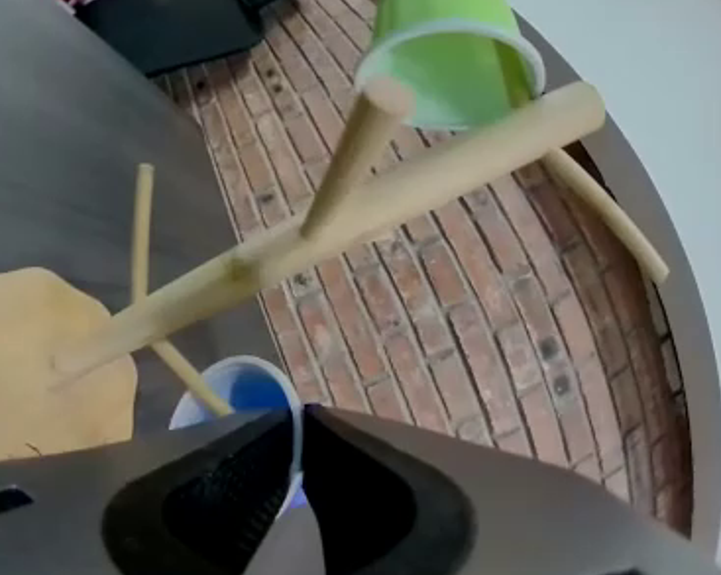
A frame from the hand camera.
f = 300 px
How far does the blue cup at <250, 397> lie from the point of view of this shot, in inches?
About 5.2 in
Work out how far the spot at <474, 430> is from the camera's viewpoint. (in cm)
About 50.3 cm
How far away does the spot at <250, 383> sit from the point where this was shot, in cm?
About 12.9 cm
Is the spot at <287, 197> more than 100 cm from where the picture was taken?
No
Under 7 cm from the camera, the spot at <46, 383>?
No
